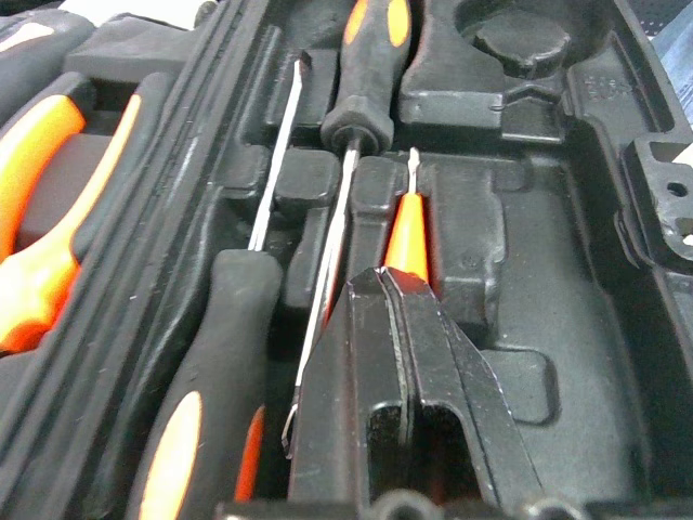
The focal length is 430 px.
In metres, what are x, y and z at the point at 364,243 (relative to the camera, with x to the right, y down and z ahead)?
(0.005, -0.005, 0.118)

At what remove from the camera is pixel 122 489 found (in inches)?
3.39

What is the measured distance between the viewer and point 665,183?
0.113 m

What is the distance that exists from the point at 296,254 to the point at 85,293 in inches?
2.08

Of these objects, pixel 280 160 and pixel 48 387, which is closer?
pixel 48 387

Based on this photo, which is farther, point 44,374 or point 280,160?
point 280,160

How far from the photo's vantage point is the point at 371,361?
7.6cm

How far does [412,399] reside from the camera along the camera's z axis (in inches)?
2.52

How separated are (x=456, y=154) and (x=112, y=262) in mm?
114

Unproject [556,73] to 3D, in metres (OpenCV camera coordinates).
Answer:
(0.077, -0.070, 0.156)

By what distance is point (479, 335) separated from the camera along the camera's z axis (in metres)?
0.109

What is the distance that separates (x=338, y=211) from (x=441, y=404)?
0.072 m

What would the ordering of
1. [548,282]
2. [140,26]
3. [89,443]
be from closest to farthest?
[89,443]
[548,282]
[140,26]

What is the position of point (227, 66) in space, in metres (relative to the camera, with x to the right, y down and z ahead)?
(-0.042, -0.069, 0.150)

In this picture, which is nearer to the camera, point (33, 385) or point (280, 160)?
point (33, 385)

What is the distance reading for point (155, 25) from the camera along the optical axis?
17.1 cm

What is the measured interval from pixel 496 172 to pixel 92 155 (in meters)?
0.136

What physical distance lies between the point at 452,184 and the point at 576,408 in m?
0.067

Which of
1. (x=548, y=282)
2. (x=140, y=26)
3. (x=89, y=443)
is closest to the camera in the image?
(x=89, y=443)

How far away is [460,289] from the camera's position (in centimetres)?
10.5

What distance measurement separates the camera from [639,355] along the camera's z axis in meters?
0.108

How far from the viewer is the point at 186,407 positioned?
9.0cm
